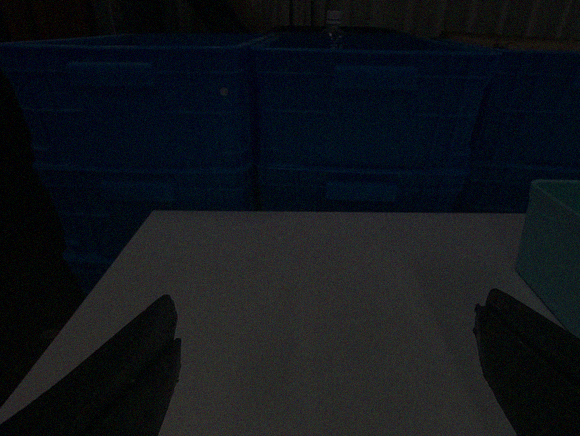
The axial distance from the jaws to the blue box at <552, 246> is 21.1 cm.
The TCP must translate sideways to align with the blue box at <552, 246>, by 23.2 cm right.
